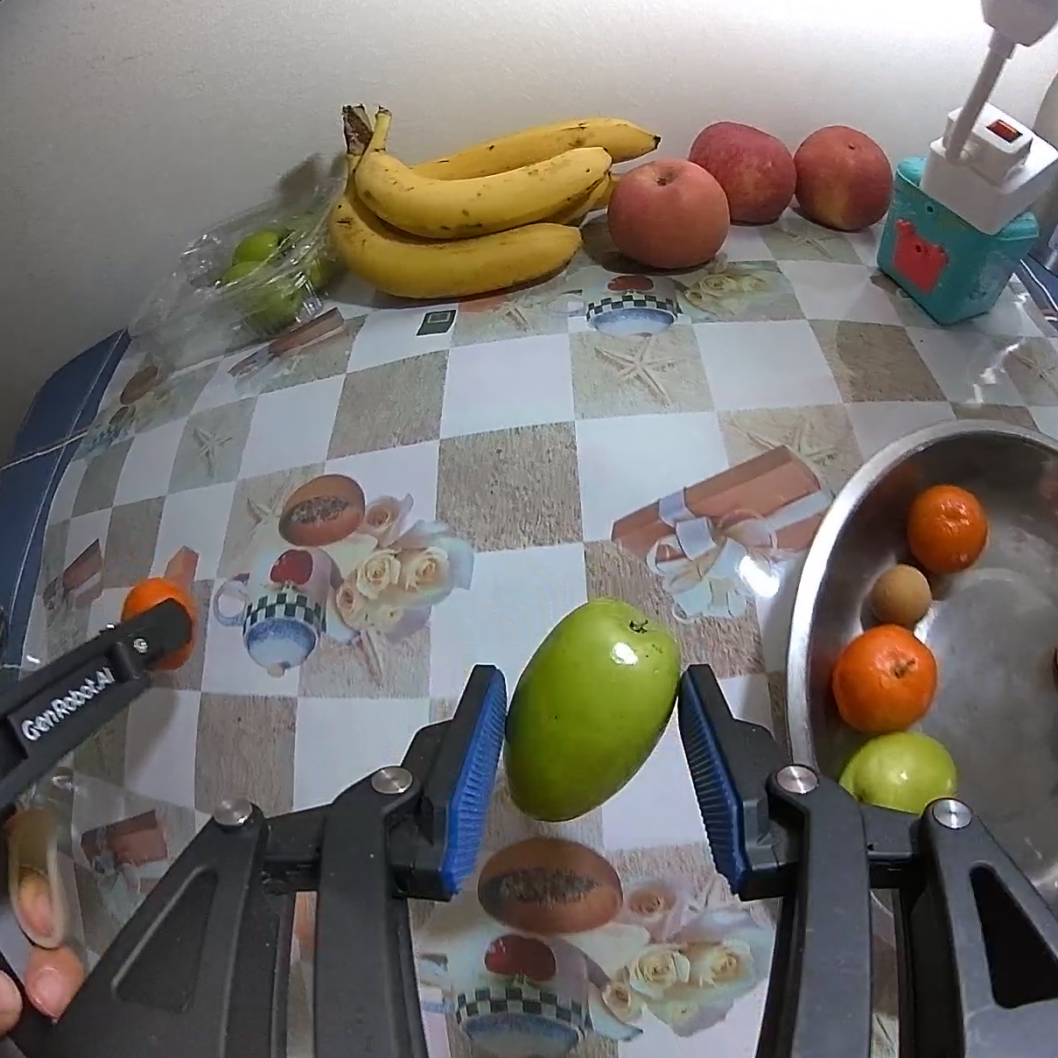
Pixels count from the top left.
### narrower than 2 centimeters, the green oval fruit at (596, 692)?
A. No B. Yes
A. No

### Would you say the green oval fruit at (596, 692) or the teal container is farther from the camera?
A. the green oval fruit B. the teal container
B. the teal container

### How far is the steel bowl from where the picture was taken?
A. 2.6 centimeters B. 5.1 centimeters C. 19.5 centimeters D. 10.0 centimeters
C. 19.5 centimeters

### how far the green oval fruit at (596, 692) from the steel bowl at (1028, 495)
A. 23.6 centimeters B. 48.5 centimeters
A. 23.6 centimeters

